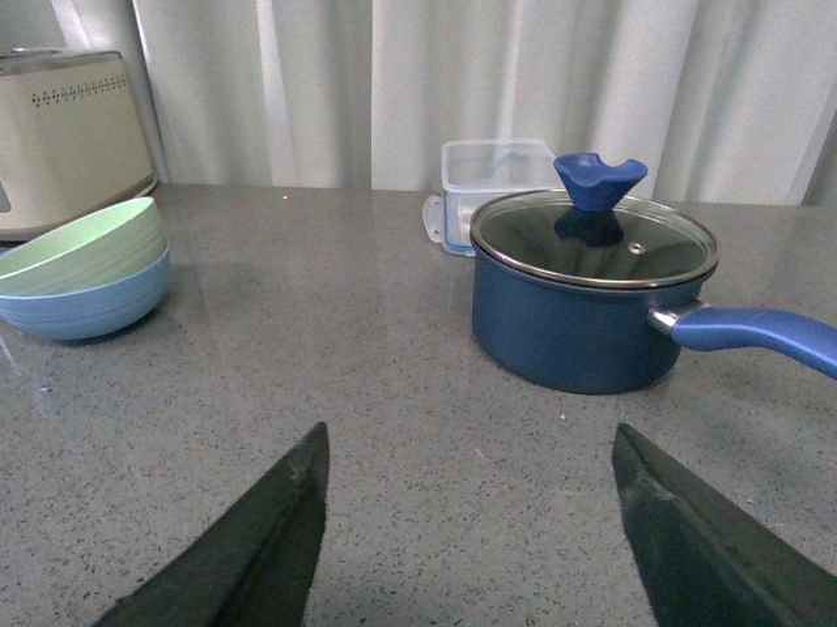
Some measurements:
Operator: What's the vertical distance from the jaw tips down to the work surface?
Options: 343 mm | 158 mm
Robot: 158 mm
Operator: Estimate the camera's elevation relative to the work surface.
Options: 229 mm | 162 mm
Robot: 229 mm
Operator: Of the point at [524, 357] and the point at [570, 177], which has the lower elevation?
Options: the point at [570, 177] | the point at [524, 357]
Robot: the point at [524, 357]
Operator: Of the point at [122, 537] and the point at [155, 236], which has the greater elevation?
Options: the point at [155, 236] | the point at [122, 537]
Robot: the point at [155, 236]
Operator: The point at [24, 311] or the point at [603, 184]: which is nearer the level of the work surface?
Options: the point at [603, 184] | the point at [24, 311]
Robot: the point at [24, 311]
